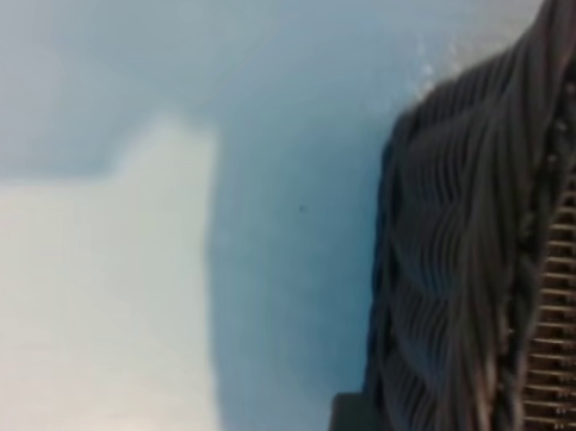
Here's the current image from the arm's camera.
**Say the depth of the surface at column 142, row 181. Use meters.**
0.176 m

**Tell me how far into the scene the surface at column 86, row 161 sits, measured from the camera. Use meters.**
0.168 m

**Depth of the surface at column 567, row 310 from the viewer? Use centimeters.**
21.0 cm

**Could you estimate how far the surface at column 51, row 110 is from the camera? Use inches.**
6.4 in

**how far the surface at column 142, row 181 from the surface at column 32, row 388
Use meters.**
0.065 m

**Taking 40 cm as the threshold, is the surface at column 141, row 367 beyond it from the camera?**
no

